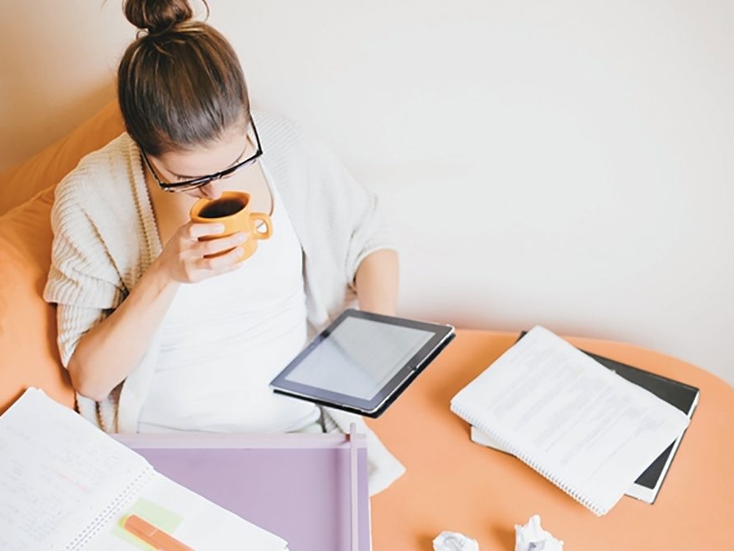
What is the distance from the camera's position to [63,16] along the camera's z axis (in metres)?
1.42

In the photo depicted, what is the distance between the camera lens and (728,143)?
1.31 metres

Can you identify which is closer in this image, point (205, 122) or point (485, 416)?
point (205, 122)

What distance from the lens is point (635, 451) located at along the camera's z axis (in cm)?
117

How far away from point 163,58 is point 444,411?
2.36 ft

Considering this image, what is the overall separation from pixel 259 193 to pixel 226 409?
1.13 feet

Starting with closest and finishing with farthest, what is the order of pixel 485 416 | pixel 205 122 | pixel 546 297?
pixel 205 122 → pixel 485 416 → pixel 546 297

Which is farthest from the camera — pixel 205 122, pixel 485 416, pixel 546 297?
pixel 546 297

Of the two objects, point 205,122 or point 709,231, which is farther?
point 709,231

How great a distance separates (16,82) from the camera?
152 centimetres

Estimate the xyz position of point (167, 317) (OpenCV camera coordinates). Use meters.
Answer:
(-0.30, 0.06, 1.21)

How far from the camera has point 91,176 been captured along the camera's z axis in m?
1.18

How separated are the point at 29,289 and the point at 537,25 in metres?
0.88

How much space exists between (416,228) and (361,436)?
1.72ft

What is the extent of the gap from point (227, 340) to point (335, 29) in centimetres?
55

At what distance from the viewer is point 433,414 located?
1.34 m

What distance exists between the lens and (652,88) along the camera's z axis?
4.21ft

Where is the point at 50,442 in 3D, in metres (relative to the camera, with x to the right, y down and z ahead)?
(-0.42, 0.22, 1.08)

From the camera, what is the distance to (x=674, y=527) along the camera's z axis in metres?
1.12

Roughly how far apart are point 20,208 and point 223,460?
53 cm

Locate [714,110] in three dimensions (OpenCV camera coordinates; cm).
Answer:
(57, -27, 128)

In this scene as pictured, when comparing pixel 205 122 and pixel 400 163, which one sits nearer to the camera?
pixel 205 122

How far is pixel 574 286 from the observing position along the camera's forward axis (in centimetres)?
155
